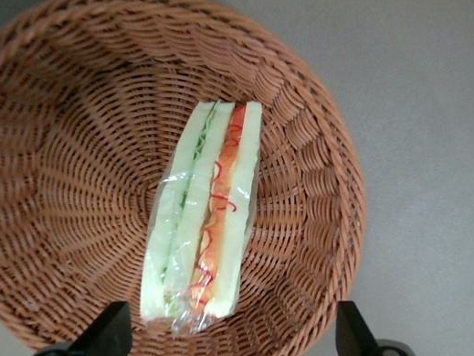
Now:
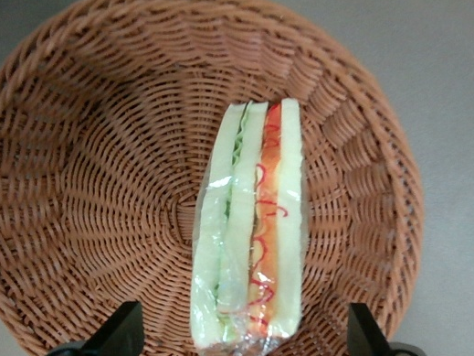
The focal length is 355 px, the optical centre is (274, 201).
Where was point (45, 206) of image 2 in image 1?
[20, 182]
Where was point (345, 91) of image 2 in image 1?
[303, 101]
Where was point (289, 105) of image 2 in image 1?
[252, 108]
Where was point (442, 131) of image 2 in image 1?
[395, 141]
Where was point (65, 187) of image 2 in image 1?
[40, 166]
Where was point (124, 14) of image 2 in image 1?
[103, 11]
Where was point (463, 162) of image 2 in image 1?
[412, 170]
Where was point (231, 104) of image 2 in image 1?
[200, 102]
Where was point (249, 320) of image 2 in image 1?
[189, 300]
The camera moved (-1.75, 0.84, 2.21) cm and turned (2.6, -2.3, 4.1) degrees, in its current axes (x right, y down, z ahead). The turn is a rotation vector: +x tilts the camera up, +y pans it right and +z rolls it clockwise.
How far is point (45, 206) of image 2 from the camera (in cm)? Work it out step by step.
In image 1: (20, 182)
Lens distortion: small
Without the rotation = (20, 182) rotated by (-2.6, 2.3, -4.1) degrees = (41, 216)
Disparity in y = 216 - 206 = 10 px
Pixels from centre = 216 - 201 = 15 px
Depth = (focal length * move down - pixels from centre * move ahead) / disparity = (355 * 0.84 - 15 * 2.21) / 10 = (298.2 - 33.15) / 10 = 265.05 / 10 = 26.5 cm
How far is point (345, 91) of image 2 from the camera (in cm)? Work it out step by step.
In image 1: (303, 101)
Lens distortion: small
Without the rotation = (303, 101) rotated by (-2.6, 2.3, -4.1) degrees = (310, 116)
Disparity in x = 310 - 345 = -35 px
Pixels from centre = 310 - 274 = 36 px
Depth = (focal length * move right - pixels from centre * move ahead) / disparity = (355 * (-1.75) - 36 * 2.21) / (-35) = (-621.25 - 79.56) / (-35) = -700.81 / (-35) = 20.0 cm
